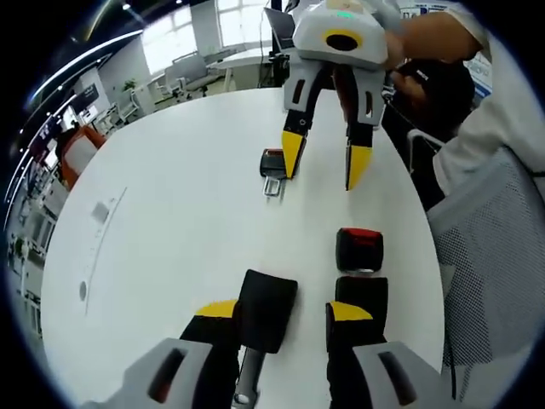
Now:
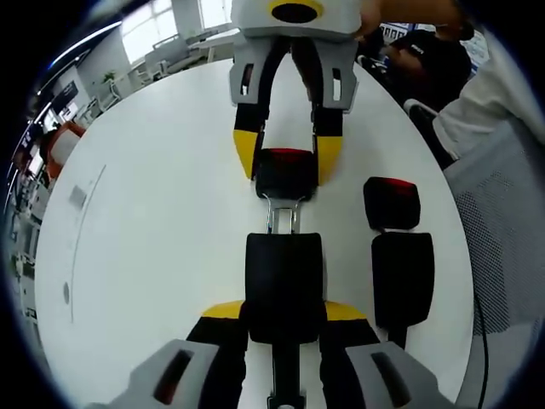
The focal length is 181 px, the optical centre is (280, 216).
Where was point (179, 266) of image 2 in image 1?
[188, 283]
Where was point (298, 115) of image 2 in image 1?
hidden
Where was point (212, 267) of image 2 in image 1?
[213, 287]
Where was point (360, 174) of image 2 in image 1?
[339, 221]
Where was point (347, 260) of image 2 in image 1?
[314, 292]
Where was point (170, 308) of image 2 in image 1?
[179, 313]
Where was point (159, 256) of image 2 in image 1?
[174, 274]
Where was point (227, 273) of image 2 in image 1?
[223, 293]
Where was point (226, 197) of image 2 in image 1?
[227, 235]
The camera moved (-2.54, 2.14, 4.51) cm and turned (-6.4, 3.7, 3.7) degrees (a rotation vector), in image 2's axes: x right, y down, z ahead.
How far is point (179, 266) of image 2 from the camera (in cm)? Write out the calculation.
Match in image 1: (188, 283)
Lens distortion: too large to triangulate
Estimated depth ≈ 13.1 cm
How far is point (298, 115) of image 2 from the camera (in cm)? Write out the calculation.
Match in image 1: hidden, so can't triangulate
Estimated depth ≈ 21.3 cm
